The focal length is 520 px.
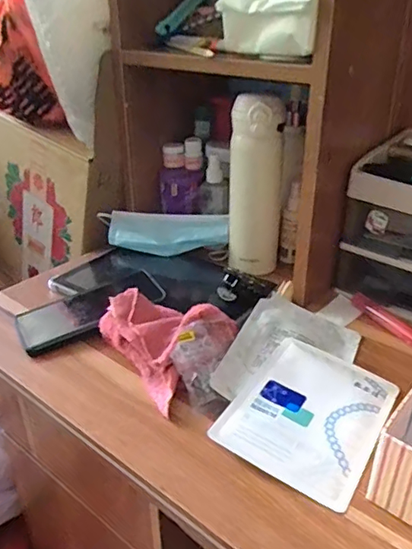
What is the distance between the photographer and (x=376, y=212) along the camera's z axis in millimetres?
565

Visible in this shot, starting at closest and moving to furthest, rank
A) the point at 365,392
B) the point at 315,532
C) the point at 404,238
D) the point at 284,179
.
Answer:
1. the point at 315,532
2. the point at 365,392
3. the point at 404,238
4. the point at 284,179

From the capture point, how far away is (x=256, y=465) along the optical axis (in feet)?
1.303

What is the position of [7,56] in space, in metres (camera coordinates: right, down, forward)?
(-0.271, -0.297, 0.711)

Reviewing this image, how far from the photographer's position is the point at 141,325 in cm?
49.6

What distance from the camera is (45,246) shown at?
32.08 inches

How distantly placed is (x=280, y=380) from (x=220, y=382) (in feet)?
0.195

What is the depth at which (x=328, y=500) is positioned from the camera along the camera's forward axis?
1.235 feet

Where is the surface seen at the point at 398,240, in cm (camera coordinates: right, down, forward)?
(21.5, -3.8, 58.0)

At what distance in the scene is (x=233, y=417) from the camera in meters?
0.432

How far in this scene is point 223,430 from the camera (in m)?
0.417

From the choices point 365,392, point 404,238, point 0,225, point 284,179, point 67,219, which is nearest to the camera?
point 365,392

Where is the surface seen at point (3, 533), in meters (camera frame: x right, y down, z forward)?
(-0.299, 0.383, 0.757)

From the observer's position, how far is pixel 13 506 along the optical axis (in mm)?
767

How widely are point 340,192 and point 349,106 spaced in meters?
0.090

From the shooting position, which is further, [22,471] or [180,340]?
[22,471]

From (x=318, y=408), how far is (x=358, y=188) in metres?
0.253

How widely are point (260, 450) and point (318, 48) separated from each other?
0.358m

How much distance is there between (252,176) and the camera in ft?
2.032

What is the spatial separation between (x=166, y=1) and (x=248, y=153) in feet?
0.795

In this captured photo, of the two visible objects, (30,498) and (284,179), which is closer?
(284,179)

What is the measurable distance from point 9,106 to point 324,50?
471mm

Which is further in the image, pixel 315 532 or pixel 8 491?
pixel 8 491
